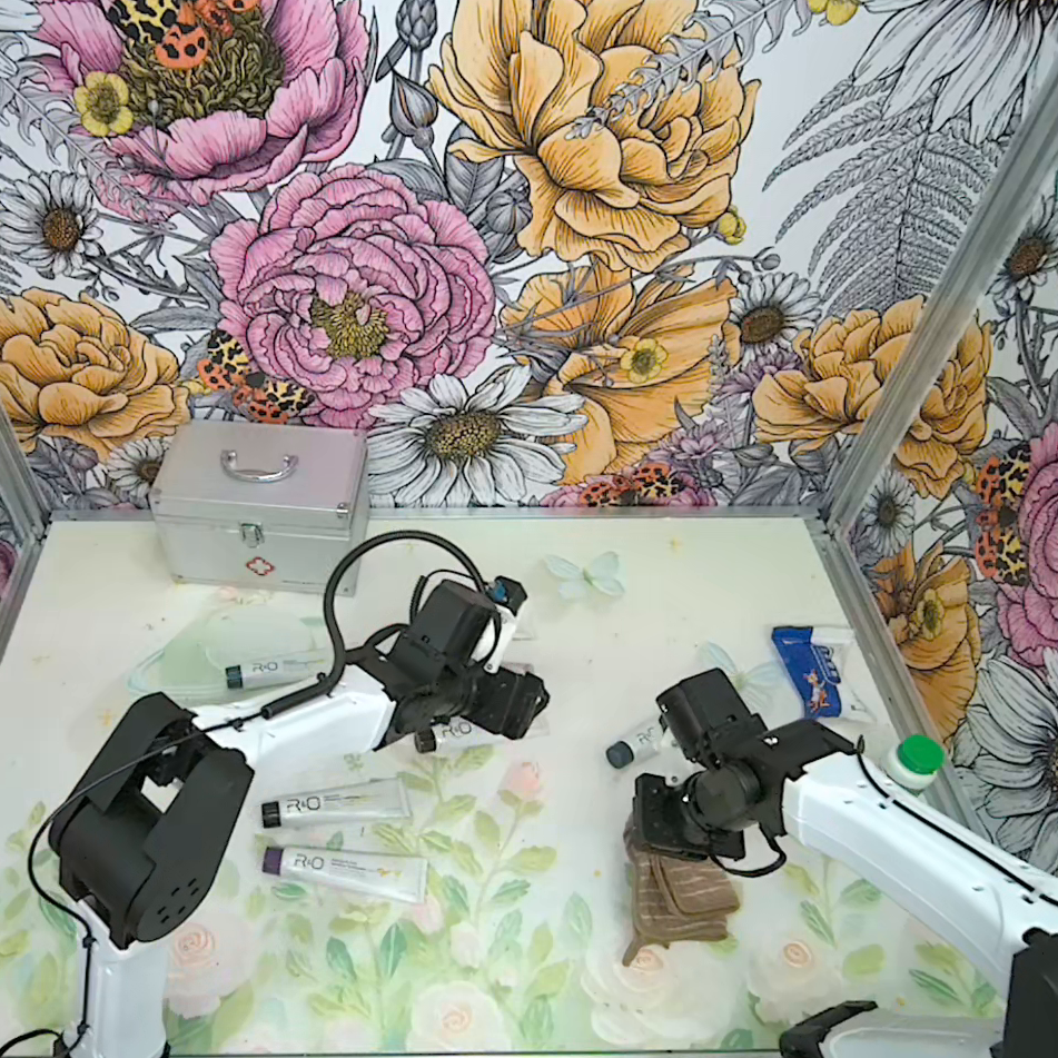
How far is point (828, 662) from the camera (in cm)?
102.8
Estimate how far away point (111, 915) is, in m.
0.512
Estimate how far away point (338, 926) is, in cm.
86.7
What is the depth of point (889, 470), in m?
1.163
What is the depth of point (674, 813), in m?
0.759
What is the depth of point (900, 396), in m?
1.097
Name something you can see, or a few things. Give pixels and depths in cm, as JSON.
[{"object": "blue bandage packet", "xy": [816, 674], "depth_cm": 102.1}]
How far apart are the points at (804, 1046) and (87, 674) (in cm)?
86.1
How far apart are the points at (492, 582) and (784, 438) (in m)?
0.600
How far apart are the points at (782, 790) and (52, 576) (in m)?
0.957
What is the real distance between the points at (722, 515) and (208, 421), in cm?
76.6
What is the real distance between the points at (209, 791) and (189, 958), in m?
0.434
